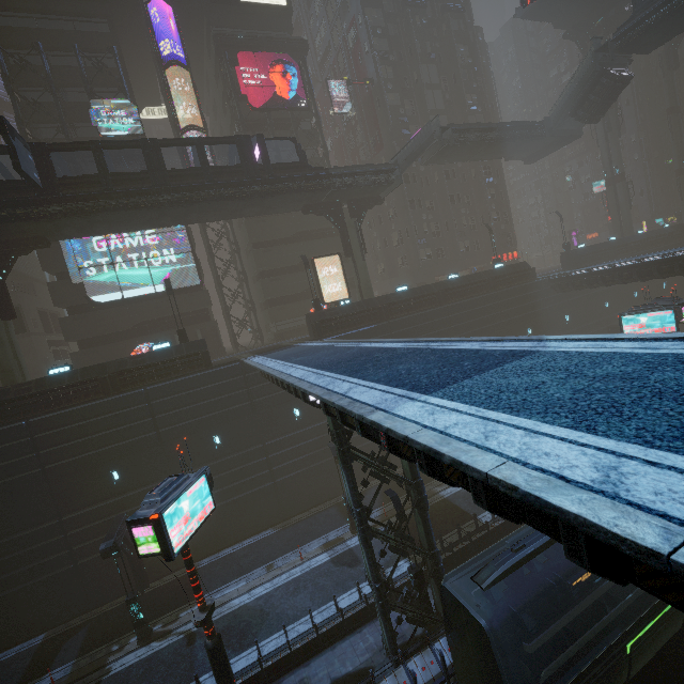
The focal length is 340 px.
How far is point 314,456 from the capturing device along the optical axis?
25.4 metres

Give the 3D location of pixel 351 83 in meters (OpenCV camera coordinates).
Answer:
(1.02, -28.84, 38.22)

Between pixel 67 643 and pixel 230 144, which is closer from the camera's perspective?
pixel 67 643

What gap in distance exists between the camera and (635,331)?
68.8ft

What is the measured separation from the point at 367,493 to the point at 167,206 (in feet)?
81.0

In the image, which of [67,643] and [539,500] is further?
[67,643]

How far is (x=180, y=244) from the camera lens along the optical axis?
3153cm

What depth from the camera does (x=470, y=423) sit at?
4051mm

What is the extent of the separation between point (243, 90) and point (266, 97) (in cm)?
220

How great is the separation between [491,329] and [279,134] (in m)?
29.6

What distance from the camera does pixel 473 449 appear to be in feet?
11.1

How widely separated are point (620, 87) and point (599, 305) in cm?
2050

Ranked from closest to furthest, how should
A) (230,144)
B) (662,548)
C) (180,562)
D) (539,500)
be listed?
1. (662,548)
2. (539,500)
3. (180,562)
4. (230,144)

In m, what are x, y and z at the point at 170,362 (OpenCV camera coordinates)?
(-11.22, 1.36, 22.38)

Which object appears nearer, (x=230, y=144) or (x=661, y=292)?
(x=230, y=144)

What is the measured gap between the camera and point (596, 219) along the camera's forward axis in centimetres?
6744

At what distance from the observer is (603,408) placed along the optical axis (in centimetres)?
362

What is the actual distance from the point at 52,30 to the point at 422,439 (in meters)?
45.3

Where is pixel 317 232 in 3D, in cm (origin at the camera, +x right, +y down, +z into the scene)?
(-268, -1220, 3809)

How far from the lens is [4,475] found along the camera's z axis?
1880 cm

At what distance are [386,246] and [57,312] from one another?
39256 mm

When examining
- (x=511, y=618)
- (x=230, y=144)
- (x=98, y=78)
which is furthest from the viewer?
(x=98, y=78)

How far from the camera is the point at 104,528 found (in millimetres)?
20500
